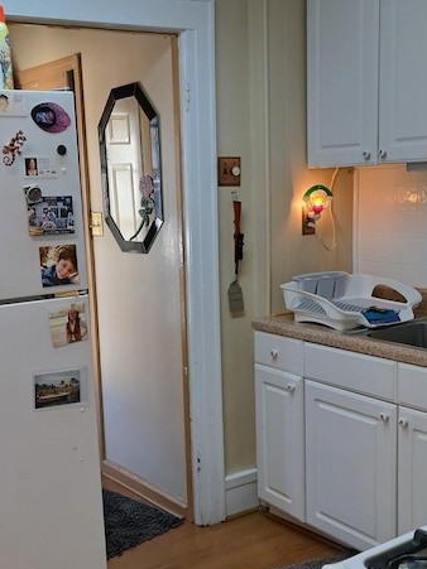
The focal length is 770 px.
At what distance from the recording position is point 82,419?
6.75 ft

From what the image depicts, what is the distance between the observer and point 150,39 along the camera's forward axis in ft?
10.7

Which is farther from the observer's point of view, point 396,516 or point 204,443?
point 204,443

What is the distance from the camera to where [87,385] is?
206 cm

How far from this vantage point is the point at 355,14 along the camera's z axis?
305 cm

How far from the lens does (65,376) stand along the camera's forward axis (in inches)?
79.4

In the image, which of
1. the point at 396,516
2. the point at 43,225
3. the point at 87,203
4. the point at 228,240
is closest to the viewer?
the point at 43,225

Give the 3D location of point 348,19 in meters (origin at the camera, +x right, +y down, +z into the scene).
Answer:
(0.52, -1.03, 3.08)

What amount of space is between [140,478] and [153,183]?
1455mm

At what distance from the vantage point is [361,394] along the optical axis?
278cm

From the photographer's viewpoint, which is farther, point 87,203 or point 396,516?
point 87,203

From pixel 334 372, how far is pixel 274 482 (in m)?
0.66

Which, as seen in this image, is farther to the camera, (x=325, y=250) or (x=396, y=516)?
(x=325, y=250)

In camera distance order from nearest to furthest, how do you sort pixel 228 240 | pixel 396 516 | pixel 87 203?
1. pixel 396 516
2. pixel 228 240
3. pixel 87 203

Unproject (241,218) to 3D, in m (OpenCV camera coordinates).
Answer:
(0.12, -0.27, 3.27)

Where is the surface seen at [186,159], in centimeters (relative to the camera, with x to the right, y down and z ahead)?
(-11, -50, 311)

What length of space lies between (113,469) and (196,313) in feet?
4.04

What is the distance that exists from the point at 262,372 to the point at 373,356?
25.2 inches

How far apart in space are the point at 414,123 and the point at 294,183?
0.61 metres

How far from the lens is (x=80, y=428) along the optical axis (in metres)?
2.05

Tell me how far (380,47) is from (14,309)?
1.81m

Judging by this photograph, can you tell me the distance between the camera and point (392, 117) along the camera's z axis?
2950 millimetres

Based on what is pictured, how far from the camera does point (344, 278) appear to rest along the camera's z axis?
11.0 feet
